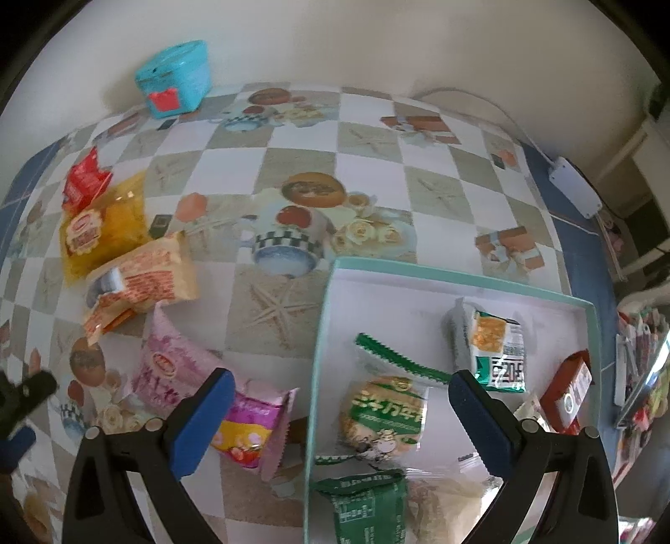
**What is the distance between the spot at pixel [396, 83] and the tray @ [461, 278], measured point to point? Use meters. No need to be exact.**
0.30 m

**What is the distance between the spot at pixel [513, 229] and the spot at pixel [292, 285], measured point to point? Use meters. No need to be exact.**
0.23 m

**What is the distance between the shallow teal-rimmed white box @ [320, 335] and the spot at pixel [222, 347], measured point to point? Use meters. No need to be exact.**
0.07 m

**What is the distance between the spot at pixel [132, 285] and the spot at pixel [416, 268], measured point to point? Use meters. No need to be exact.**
0.18 m

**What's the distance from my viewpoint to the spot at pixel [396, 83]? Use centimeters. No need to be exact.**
26 cm

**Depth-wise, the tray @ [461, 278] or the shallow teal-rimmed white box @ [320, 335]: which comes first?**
the shallow teal-rimmed white box

